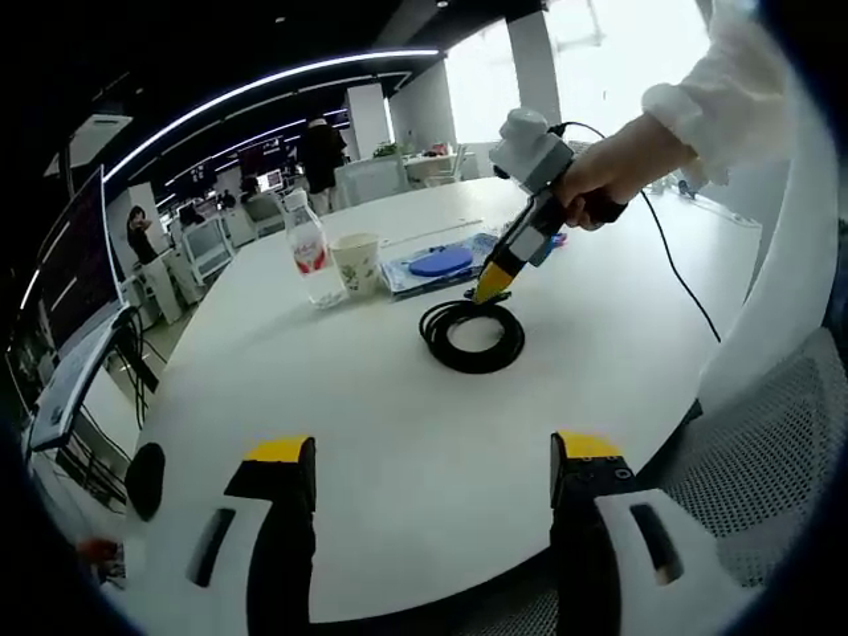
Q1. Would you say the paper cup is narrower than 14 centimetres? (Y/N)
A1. Y

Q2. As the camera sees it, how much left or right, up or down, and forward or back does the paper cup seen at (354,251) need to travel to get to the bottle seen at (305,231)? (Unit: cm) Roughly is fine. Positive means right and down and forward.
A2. -7, -3, -2

